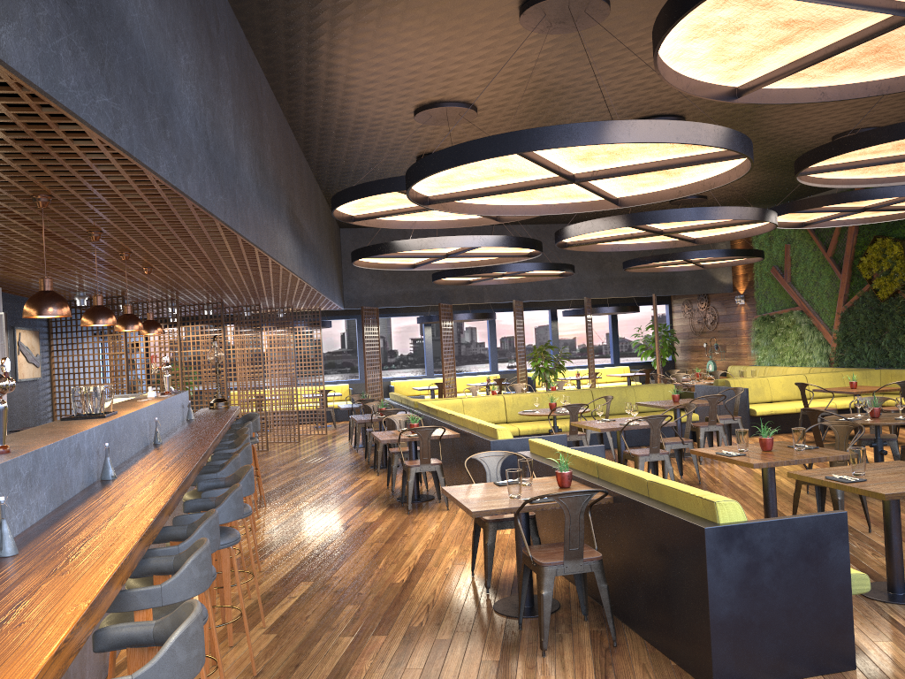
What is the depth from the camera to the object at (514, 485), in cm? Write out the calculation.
Edge pixels: (513, 468), (513, 499)
True size across the view ≈ 19.2 cm
Apparent size = 499 − 468 = 31 px
Focal length ≈ 780 px
Distance = focal length × true size ÷ apparent size = 780 × 19.2 ÷ 31 = 483.1 cm
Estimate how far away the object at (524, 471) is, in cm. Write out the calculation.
Edge pixels: (524, 457), (526, 486)
True size across the view ≈ 19.9 cm
Apparent size = √((526 − 524)² + (486 − 457)²) = 29 px
Distance = focal length × true size ÷ apparent size = 780 × 19.9 ÷ 29 = 535.2 cm
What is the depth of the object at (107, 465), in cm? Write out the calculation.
Edge pixels: (107, 442), (102, 481)
True size across the view ≈ 22.0 cm
Apparent size = √((107 − 102)² + (481 − 442)²) = 39 px
Distance = focal length × true size ÷ apparent size = 780 × 22.0 ÷ 39 = 440.0 cm
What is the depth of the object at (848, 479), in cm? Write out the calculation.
Edge pixels: (825, 477), (866, 480)
True size across the view ≈ 26.1 cm
Apparent size = √((866 − 825)² + (480 − 477)²) = 41 px
Distance = focal length × true size ÷ apparent size = 780 × 26.1 ÷ 41 = 496.5 cm
